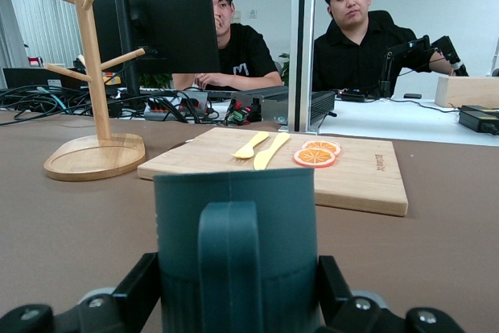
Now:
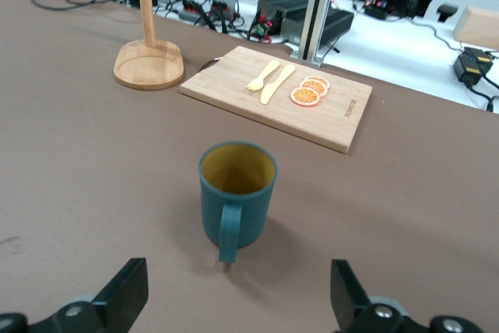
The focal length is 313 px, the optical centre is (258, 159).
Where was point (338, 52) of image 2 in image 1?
[330, 125]
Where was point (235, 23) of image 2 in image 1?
[209, 117]
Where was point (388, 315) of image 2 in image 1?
on the gripper
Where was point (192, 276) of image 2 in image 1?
out of view
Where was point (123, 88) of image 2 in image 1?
[54, 182]
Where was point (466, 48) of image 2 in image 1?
[462, 107]
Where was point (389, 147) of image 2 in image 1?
[461, 199]
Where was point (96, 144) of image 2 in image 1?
out of view
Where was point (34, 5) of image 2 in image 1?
out of view
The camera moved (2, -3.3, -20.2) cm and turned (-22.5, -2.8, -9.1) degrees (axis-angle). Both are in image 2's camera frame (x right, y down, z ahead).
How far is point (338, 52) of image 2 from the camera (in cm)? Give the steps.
Match in image 1: (330, 125)
Lens distortion: small
Without the rotation = (330, 125) rotated by (22.5, 2.8, 9.1) degrees = (372, 3)
Shift in y = 3 - 52 = -49 px
Pixels from centre = 3 - 159 = -156 px
Depth = (focal length * move down - pixels from centre * move ahead) / shift = (313 * (-3.3) - (-156) * (-20.2)) / (-49) = (-1032.9 - 3151.2) / (-49) = -4184.1 / (-49) = 85.4 cm
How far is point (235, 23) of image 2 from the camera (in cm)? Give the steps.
Match in image 1: (209, 117)
Lens distortion: small
Without the rotation = (209, 117) rotated by (22.5, 2.8, 9.1) degrees = (238, -29)
Shift in y = -29 - 23 = -52 px
Pixels from centre = -29 - 159 = -188 px
Depth = (focal length * move down - pixels from centre * move ahead) / shift = (313 * (-3.3) - (-188) * (-20.2)) / (-52) = (-1032.9 - 3797.6) / (-52) = -4830.5 / (-52) = 92.9 cm
